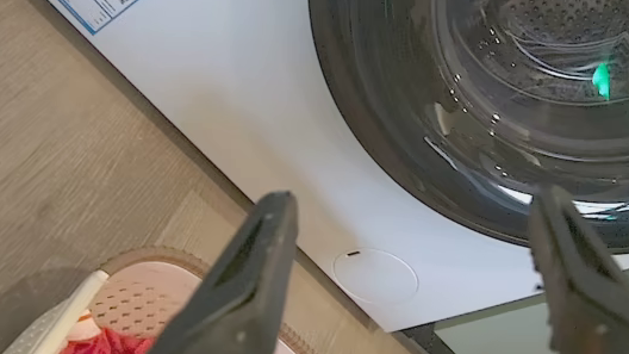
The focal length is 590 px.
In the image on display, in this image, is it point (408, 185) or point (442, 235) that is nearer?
point (408, 185)

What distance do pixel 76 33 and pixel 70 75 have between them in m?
0.052

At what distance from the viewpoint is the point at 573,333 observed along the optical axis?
8.0 cm

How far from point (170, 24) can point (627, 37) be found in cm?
42.3

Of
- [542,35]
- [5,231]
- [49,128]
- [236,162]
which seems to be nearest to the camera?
[542,35]

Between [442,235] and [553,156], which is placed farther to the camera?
[442,235]

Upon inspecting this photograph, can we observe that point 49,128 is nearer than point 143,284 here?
No

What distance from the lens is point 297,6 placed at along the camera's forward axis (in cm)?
52.2

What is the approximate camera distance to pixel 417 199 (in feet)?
1.929

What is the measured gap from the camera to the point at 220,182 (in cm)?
73.8

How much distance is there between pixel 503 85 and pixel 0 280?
1.496ft

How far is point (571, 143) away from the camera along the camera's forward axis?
20.58 inches

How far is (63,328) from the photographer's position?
382 mm

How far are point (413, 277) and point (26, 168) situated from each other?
430 mm

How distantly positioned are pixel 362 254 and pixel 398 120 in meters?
0.249

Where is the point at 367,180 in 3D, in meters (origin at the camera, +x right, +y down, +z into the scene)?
(0.058, 0.004, 0.639)

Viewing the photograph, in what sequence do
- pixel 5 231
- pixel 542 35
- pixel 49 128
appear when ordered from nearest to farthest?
pixel 542 35 → pixel 5 231 → pixel 49 128

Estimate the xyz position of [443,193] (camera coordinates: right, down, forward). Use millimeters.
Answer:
(126, 17, 565)

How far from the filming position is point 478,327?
795mm

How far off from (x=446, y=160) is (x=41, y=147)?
0.379 metres

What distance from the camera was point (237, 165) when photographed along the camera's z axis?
2.276 ft

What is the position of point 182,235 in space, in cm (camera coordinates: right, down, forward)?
(-13.8, 6.2, 67.5)

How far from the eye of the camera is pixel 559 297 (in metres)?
0.083
